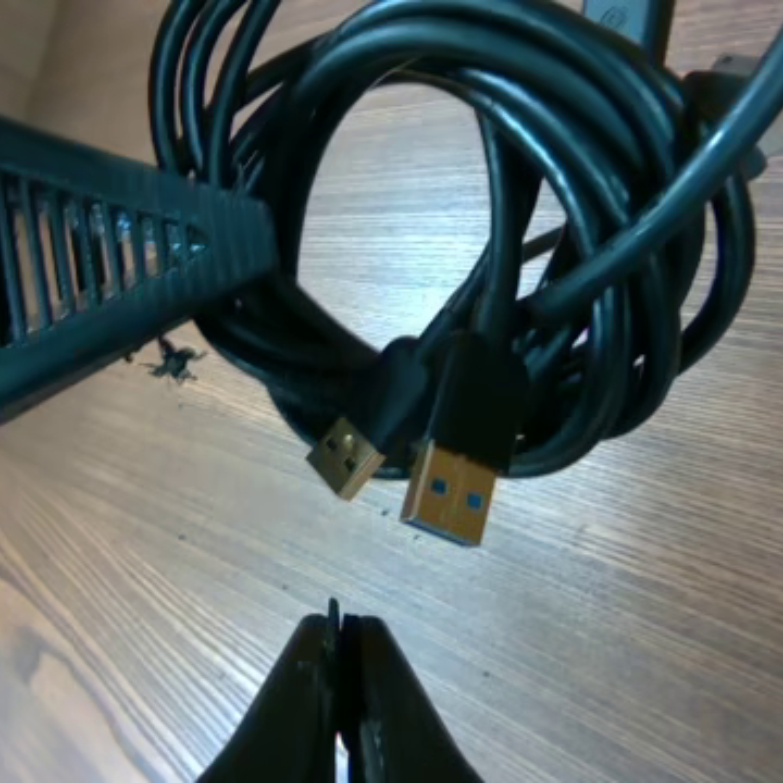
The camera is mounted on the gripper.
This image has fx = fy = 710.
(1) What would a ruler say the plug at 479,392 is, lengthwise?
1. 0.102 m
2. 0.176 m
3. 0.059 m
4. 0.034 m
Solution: 4
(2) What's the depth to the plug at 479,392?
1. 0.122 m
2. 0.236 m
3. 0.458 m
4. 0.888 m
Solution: 1
